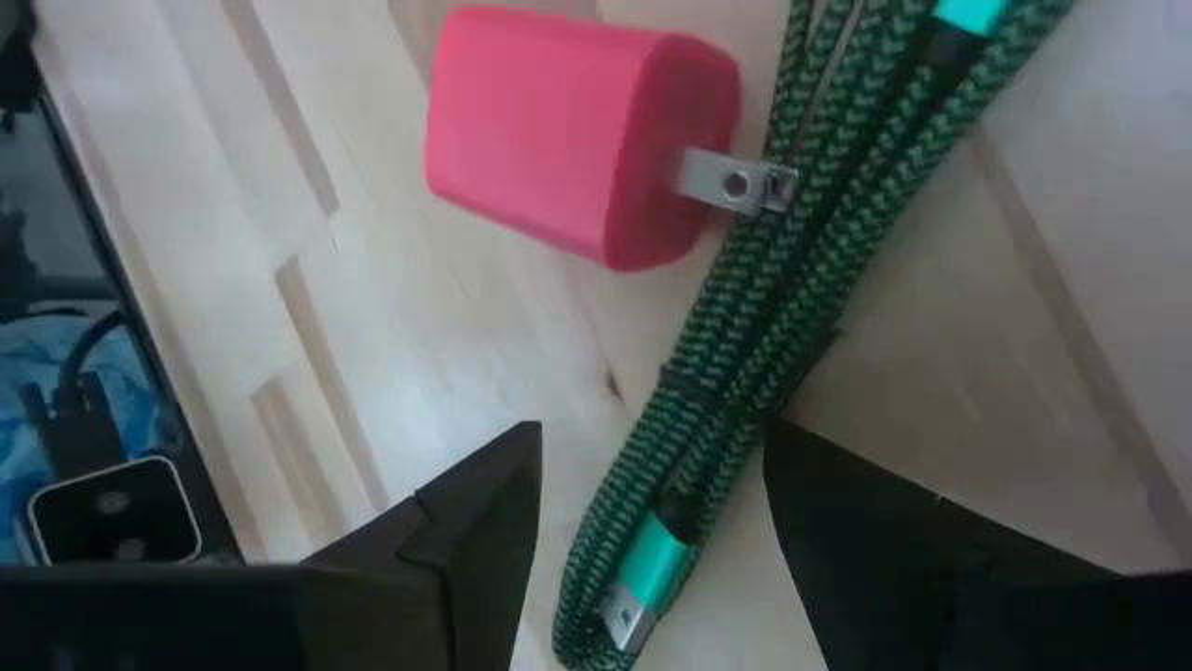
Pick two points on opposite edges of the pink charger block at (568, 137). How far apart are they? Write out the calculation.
Real size ~ 4.0 cm
Opposite edges: (427, 114), (678, 156)
Size in the image = sqrt((678 - 427)**2 + (156 - 114)**2) = 254 px
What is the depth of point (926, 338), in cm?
9.1
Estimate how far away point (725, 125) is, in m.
0.095
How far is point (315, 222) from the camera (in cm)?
16.8
